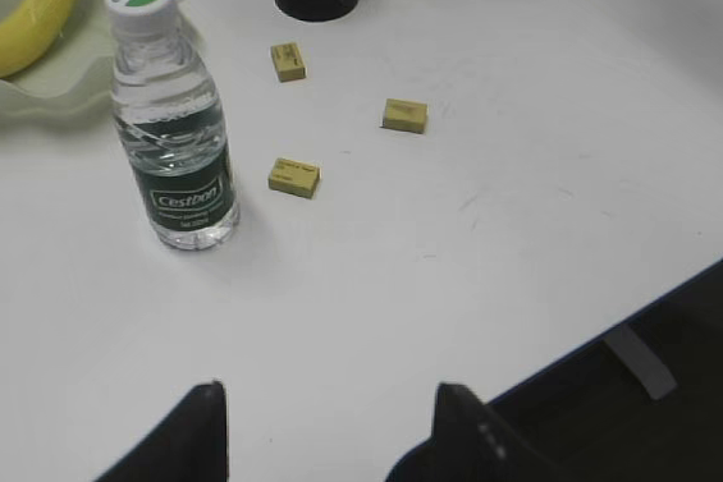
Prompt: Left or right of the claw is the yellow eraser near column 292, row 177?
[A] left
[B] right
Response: A

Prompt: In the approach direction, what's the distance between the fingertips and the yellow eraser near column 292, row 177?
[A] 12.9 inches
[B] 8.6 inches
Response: A

